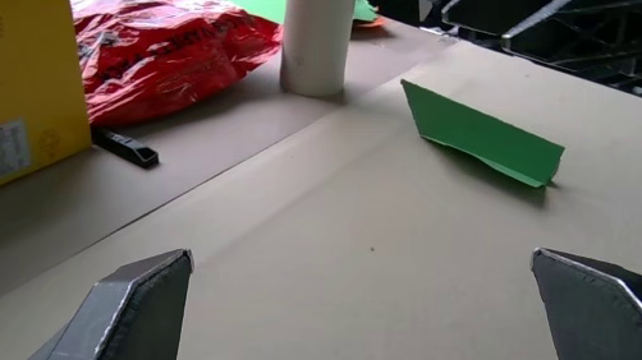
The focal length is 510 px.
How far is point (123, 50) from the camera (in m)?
0.39
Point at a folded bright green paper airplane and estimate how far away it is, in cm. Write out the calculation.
Pixel: (482, 134)
Opposite edges: (410, 108), (557, 170)
Size in pixels = sqrt((557 - 410)^2 + (170 - 108)^2) = 160 px
Real size: about 11.8 cm
Depth = focal length * real size / size in pixels = 510 * 11.8 / 160 = 37.6 cm
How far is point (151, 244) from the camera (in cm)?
28.4
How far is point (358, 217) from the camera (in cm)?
32.0
